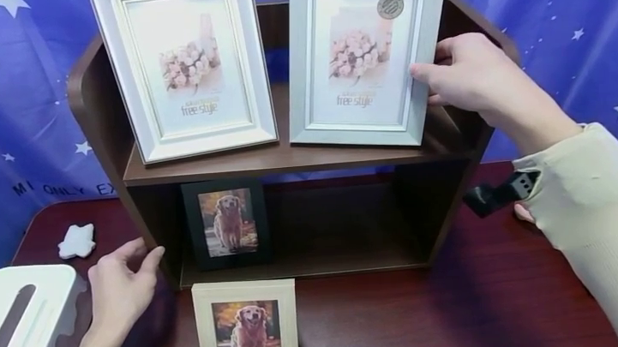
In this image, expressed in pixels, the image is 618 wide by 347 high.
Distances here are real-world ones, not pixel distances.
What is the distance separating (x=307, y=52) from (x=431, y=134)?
0.174 meters

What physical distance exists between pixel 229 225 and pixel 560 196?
0.429m

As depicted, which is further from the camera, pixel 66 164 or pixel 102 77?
pixel 66 164

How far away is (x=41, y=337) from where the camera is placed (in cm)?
45.3

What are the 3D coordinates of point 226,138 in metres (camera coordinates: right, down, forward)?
(-0.091, -0.043, 0.436)

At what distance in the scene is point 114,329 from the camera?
16.23 inches

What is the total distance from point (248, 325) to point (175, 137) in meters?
0.257

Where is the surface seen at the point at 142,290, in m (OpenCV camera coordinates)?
(-0.190, 0.148, 0.440)

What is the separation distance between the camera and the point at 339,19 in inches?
15.92

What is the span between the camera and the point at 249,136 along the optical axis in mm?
439

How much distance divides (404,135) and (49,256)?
59.3cm

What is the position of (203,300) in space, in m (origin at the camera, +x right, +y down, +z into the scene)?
(-0.122, 0.163, 0.449)

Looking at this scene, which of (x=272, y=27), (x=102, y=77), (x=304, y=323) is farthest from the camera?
(x=304, y=323)

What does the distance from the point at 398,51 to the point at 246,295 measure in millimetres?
337

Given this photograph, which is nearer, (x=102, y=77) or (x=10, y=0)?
(x=102, y=77)

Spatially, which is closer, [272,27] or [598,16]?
[272,27]

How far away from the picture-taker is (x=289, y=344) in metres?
0.469

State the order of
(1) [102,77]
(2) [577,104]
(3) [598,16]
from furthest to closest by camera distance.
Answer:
1. (2) [577,104]
2. (3) [598,16]
3. (1) [102,77]

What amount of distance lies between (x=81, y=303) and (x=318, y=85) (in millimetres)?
444

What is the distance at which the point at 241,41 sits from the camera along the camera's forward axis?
41.2cm

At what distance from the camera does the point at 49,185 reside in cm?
70.4

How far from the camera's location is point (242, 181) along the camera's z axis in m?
0.584

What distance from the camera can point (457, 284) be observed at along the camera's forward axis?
59.8 centimetres
